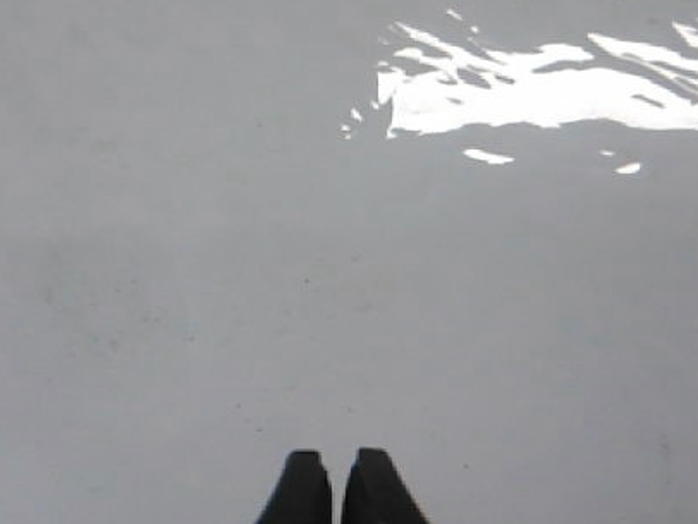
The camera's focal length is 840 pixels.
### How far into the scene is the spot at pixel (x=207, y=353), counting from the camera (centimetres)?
17.0 cm or so.

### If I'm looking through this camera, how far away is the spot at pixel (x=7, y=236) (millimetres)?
175 mm.

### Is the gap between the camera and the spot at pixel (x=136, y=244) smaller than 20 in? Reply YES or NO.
YES

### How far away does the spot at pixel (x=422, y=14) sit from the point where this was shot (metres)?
It's roughly 0.185 m from the lens.

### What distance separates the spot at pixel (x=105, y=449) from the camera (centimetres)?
Maybe 16.6 cm.

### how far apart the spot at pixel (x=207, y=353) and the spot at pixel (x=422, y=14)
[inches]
Best guess: 3.4 in.

